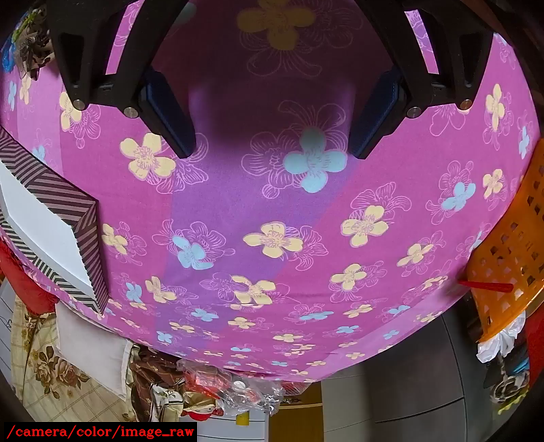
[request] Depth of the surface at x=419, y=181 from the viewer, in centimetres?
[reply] 12.7 cm
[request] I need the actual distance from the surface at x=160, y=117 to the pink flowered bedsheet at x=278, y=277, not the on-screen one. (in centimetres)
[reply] 16.6 cm
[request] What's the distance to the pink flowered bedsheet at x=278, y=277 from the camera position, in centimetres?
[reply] 19.2 cm
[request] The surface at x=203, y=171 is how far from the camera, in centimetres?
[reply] 12.7 cm
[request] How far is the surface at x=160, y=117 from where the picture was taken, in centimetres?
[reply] 7.3 cm
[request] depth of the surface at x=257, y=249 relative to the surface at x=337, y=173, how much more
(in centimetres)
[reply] 4.1 cm
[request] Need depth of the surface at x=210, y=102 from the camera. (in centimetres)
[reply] 10.1 cm
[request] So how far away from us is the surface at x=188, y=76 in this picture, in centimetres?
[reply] 9.1 cm
